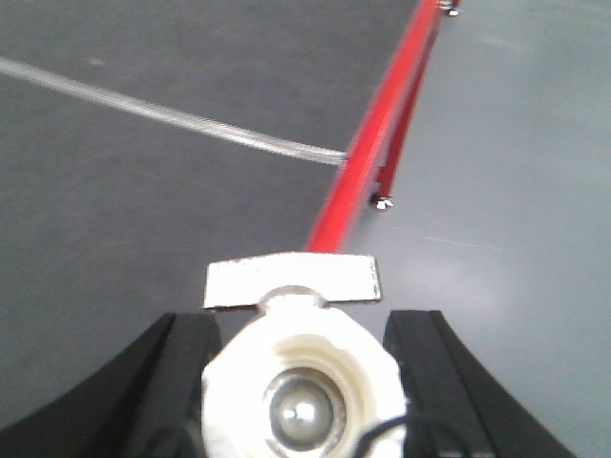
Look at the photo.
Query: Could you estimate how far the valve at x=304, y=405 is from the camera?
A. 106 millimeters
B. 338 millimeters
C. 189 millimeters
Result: A
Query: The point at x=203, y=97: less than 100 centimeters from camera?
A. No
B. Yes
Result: B
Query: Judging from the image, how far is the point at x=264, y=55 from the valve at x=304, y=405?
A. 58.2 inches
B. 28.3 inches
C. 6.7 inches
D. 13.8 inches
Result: B
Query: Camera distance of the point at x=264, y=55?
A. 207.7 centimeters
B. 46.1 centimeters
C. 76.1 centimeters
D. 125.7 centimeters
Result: C
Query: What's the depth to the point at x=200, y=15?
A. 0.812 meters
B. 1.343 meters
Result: A
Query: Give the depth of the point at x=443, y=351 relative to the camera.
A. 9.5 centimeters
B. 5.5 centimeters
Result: A
